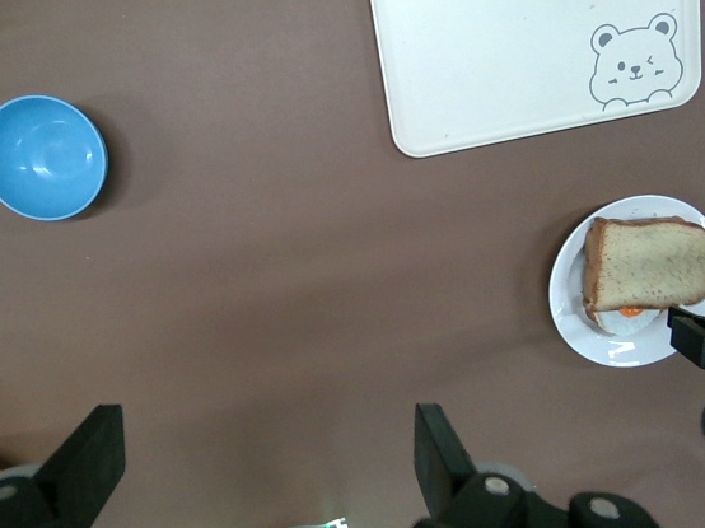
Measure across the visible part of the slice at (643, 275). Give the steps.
True size ~ 10.7 cm
Opposite edges: (643, 219), (643, 309)
Apparent size = 309 - 219 = 90 px
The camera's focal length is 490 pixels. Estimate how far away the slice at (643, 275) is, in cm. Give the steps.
Depth = focal length * true size / apparent size = 490 * 10.7 / 90 = 58.3 cm
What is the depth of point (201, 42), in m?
0.562
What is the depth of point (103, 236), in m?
0.601
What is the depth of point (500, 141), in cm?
59.5
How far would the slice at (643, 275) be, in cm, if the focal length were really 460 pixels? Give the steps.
Depth = focal length * true size / apparent size = 460 * 10.7 / 90 = 54.7 cm
